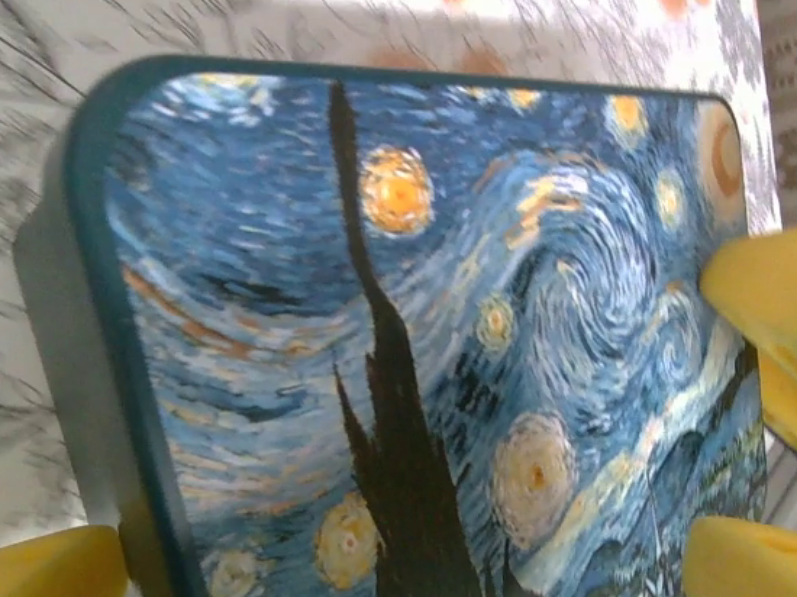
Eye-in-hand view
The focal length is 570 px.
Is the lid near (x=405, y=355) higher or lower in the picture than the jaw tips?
In the picture, the lid near (x=405, y=355) appears higher than the jaw tips.
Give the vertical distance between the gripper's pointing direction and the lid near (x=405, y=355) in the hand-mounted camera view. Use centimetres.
A correction of 3.3 centimetres up.
